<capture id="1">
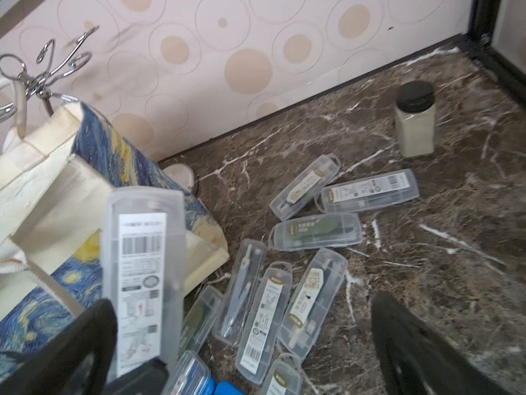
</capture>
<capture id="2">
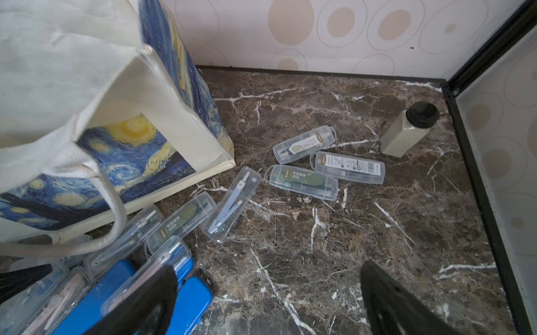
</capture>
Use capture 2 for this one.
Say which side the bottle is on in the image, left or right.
right
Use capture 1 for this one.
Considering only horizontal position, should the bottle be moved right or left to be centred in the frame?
left
